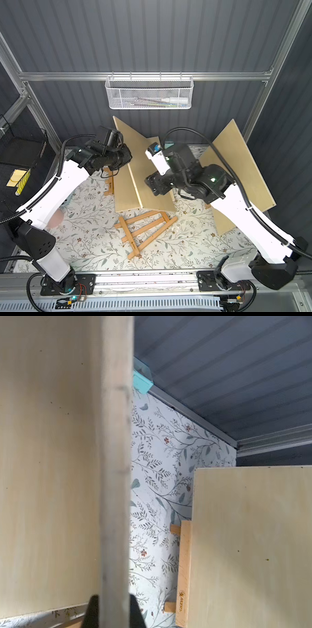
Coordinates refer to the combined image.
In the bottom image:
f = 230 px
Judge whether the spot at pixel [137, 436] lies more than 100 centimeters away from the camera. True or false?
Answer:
false
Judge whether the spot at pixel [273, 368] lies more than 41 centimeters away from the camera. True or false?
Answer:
true
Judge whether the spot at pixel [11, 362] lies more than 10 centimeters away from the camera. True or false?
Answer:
true
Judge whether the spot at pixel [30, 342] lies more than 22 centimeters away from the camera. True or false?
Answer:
true
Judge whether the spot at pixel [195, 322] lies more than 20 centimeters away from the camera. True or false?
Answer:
true
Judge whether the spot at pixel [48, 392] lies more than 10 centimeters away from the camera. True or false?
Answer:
true
